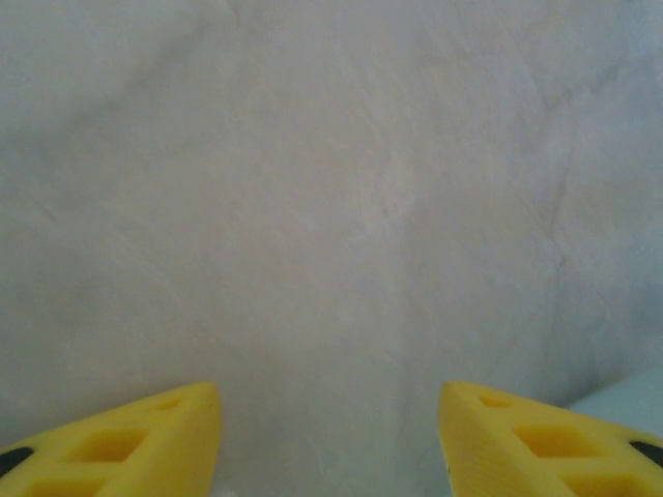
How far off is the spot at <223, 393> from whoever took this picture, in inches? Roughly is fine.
4 in.
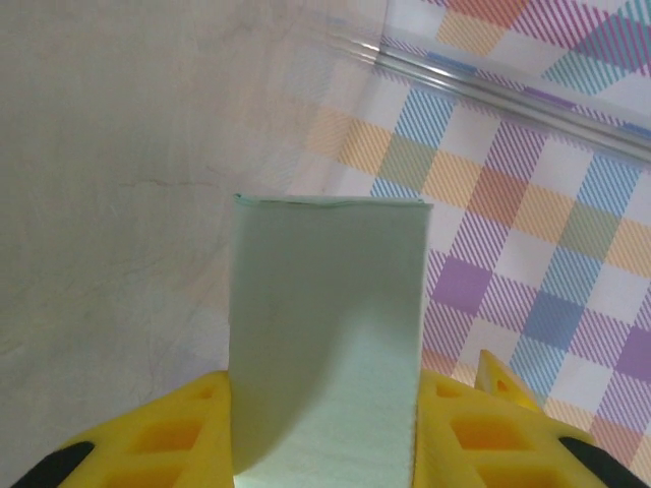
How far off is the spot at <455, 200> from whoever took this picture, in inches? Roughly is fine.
29 in.
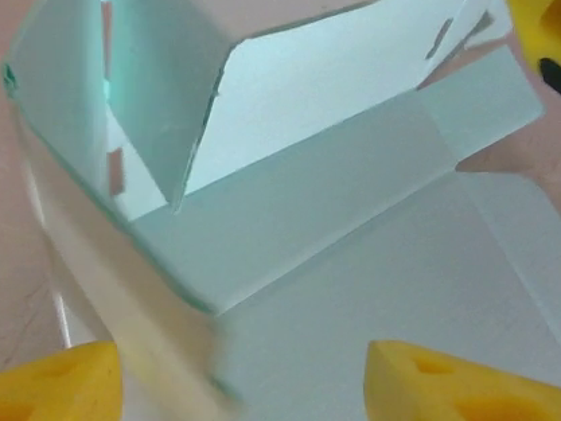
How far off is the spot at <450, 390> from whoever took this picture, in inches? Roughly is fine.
3 in.
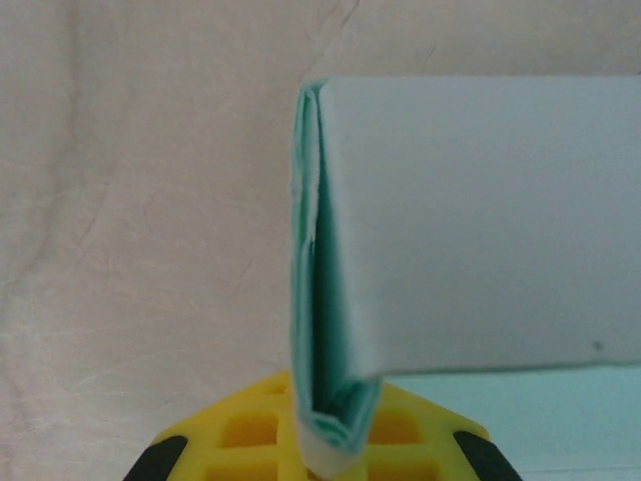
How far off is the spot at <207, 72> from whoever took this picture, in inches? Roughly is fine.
5 in.
